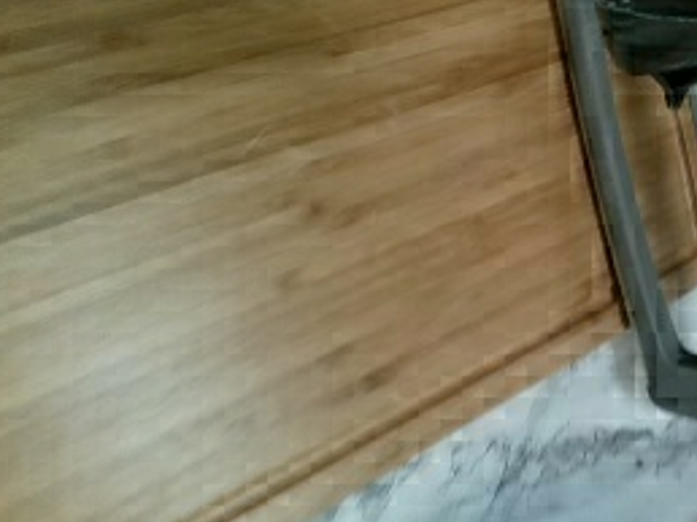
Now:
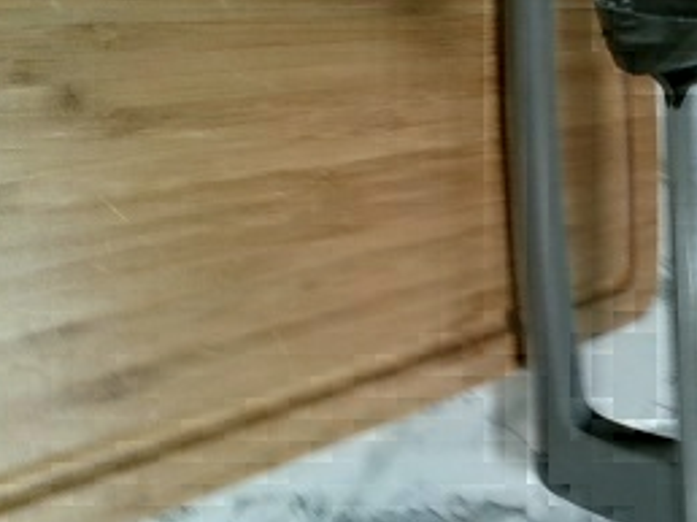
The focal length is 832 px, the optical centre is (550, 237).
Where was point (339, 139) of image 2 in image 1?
[475, 194]
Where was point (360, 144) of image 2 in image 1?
[490, 194]
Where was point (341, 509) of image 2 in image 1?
[520, 444]
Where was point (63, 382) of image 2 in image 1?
[344, 383]
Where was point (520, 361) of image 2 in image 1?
[625, 322]
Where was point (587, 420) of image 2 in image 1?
[684, 357]
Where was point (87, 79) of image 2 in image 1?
[322, 194]
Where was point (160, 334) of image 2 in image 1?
[393, 344]
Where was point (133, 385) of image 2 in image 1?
[383, 379]
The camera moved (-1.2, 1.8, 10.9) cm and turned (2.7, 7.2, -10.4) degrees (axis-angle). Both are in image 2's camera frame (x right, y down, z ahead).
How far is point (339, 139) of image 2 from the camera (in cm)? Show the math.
Same point in image 1: (475, 194)
Lens distortion: small
Corrected for the turn = (475, 194) rotated by (-2.7, -7.2, 10.4) degrees = (374, 210)
Shift in y = 210 − 139 = 71 px
Pixels from centre = 210 − 237 = -27 px
Depth = (focal length × move down − pixels from centre × move ahead) ÷ shift = (832 × 1.8 − (-27) × 10.9) ÷ 71 = (1497.6 − (-294.3)) ÷ 71 = 1791.9 ÷ 71 = 25.2 cm
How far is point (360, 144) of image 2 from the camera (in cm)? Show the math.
Same point in image 1: (490, 194)
Lens distortion: small
Corrected for the turn = (490, 194) rotated by (-2.7, -7.2, 10.4) degrees = (390, 213)
Shift in y = 213 − 144 = 69 px
Pixels from centre = 213 − 237 = -24 px
Depth = (focal length × move down − pixels from centre × move ahead) ÷ shift = (832 × 1.8 − (-24) × 10.9) ÷ 69 = (1497.6 − (-261.6)) ÷ 69 = 1759.2 ÷ 69 = 25.5 cm
